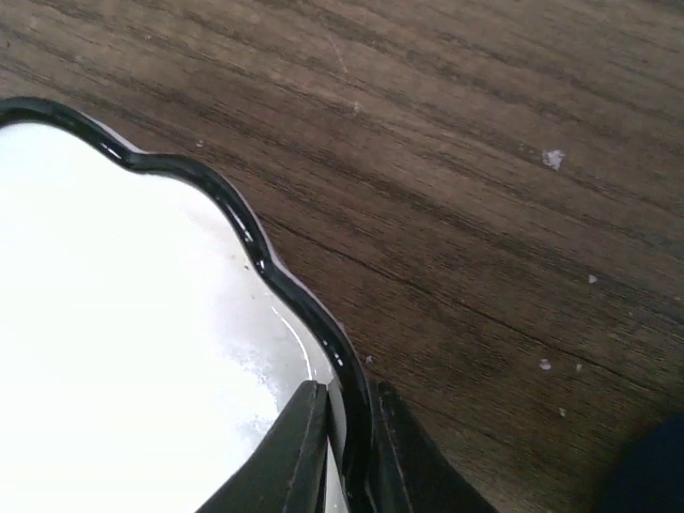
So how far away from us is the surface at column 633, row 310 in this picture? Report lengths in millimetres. about 114 millimetres
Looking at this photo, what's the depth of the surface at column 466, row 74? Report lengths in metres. about 0.118 metres
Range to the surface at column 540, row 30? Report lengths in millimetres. about 116 millimetres
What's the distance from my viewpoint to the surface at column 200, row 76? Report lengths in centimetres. about 12.4 centimetres
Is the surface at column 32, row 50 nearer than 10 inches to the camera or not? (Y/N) Y
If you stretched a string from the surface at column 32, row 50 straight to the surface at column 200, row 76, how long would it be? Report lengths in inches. about 2.1 inches
